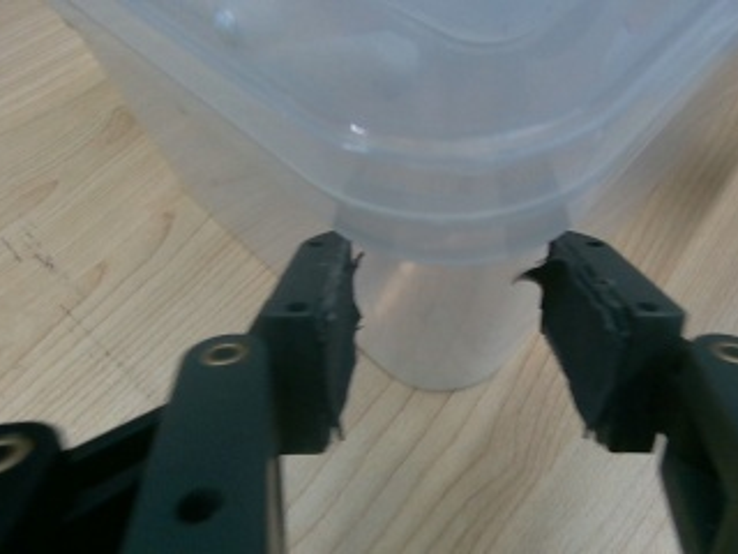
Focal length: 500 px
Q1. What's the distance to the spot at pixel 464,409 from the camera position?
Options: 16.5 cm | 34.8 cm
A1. 16.5 cm

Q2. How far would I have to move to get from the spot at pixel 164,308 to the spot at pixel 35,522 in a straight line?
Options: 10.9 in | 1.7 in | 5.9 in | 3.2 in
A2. 5.9 in

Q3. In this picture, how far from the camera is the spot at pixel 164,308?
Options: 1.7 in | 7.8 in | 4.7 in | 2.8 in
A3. 7.8 in

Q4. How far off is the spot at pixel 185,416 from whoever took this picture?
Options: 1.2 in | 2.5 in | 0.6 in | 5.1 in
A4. 2.5 in

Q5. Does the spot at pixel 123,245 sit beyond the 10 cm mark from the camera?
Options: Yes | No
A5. Yes

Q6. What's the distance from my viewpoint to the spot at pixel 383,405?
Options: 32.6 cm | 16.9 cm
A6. 16.9 cm

